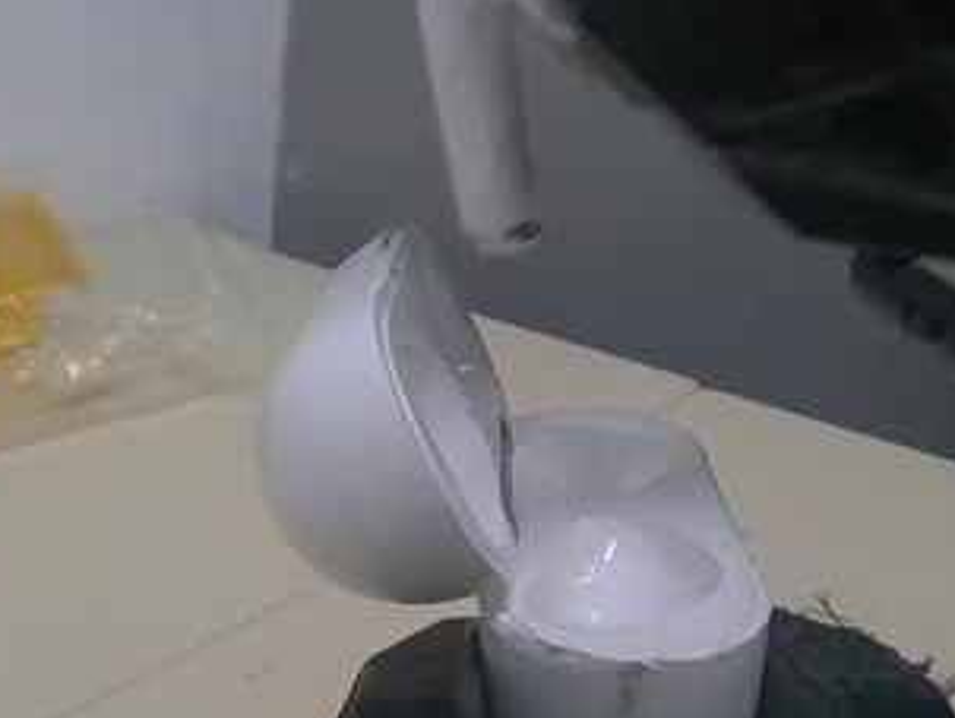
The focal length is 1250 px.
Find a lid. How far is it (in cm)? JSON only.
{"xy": [384, 419], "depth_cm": 8.0}
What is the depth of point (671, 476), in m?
0.093
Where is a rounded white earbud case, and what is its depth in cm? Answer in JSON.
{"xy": [589, 529], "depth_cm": 8.5}
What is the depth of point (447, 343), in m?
0.093
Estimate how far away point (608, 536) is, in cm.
8.4
